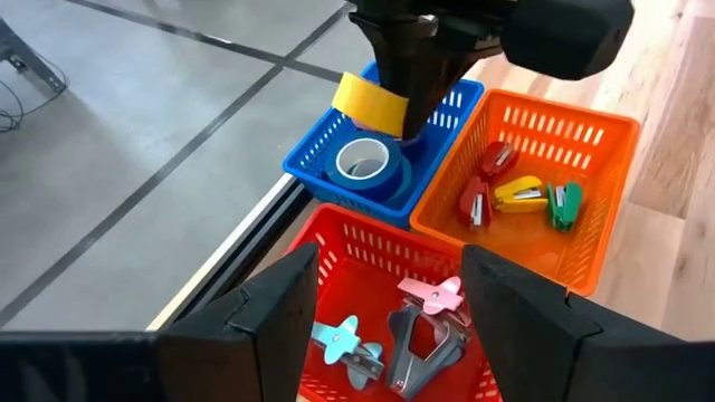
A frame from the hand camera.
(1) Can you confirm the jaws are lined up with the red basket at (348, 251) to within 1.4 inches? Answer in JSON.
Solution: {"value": false}
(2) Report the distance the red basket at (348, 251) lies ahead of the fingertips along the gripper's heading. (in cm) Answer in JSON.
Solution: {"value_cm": 16.0}
